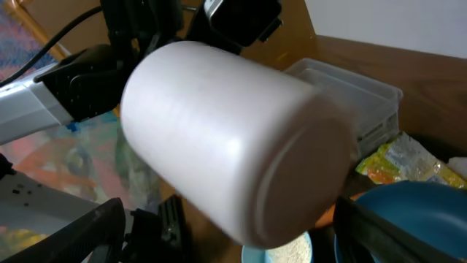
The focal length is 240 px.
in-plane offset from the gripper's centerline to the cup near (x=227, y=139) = Left 0.1 centimetres, up 4.0 centimetres
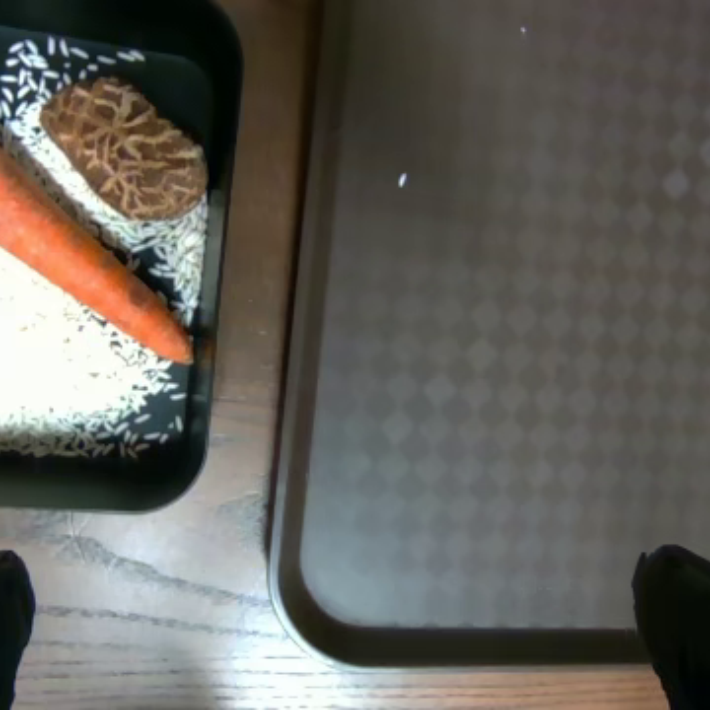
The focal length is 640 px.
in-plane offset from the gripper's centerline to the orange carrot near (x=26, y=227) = Left 11.1 centimetres, up 1.2 centimetres
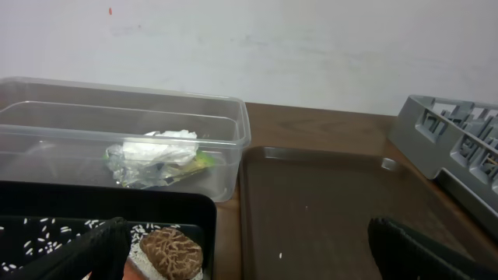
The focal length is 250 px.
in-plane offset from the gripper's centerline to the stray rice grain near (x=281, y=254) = Right 3.3 centimetres, down 16.0 centimetres
